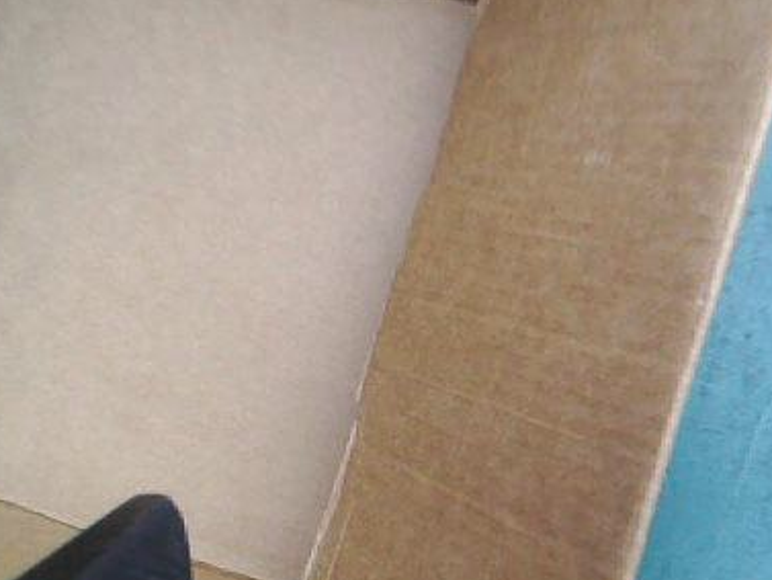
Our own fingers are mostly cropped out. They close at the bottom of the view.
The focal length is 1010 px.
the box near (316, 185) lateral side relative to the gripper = left
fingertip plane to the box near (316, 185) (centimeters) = 18.6
